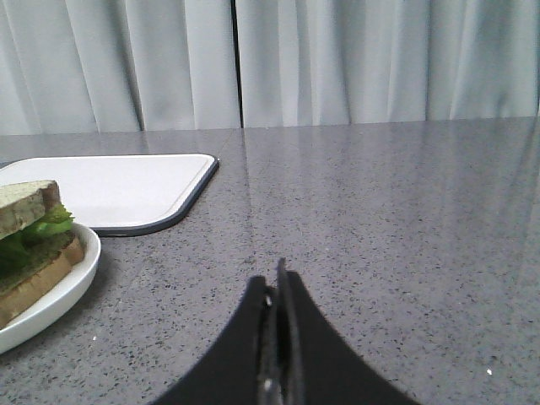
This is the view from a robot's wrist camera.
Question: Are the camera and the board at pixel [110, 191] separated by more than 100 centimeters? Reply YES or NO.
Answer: NO

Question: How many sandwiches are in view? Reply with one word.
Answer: One

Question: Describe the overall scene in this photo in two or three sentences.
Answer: A speckled grey countertop stretches out in front of a pale, pleated curtain-like backdrop. On the left, a sandwich with green leafy filling sits on a white plate, partly cut off by the edge of the photo, with a white, dark-edged board behind it. A dark gripper pokes up from the bottom of the view, and the right side of the counter is empty.

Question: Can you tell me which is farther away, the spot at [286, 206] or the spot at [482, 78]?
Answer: The spot at [482, 78] sits farther back.

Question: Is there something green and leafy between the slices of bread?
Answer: Yes, a green leafy filling is sticking out from the bread.

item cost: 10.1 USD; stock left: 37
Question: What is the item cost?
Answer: 10.1 USD

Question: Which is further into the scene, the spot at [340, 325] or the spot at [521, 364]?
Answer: The spot at [340, 325] is the more distant one.

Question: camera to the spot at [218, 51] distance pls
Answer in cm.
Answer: About 73.8 centimeters from the camera.

